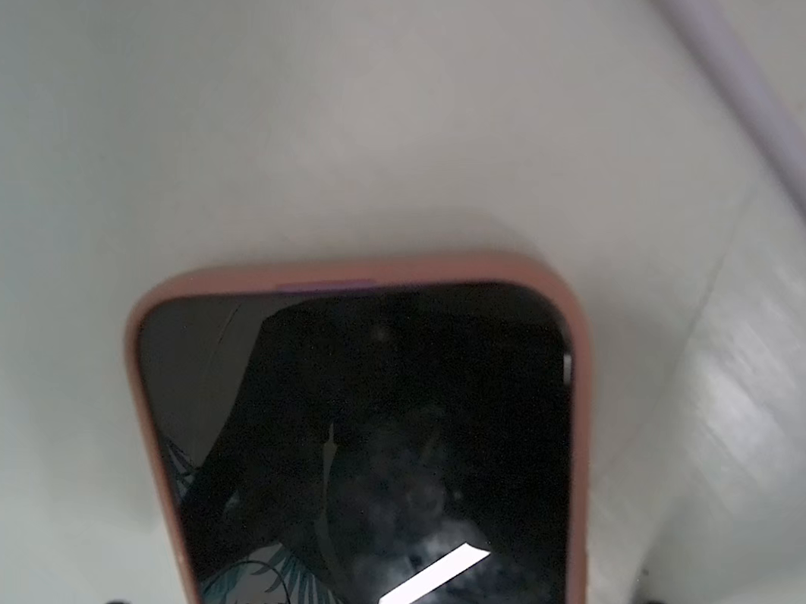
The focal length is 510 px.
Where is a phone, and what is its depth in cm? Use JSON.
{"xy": [365, 403], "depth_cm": 8.5}
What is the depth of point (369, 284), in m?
0.079
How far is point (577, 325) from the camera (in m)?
0.078
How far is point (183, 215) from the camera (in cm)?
8.8
